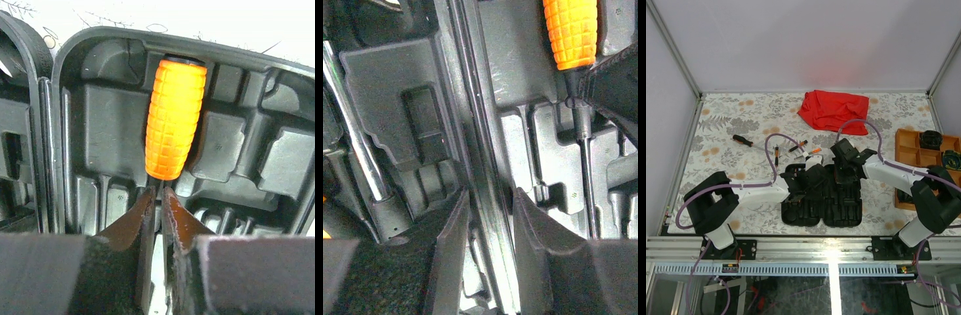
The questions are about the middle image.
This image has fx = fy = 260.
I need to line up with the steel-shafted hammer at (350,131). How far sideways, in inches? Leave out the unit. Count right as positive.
-2.4
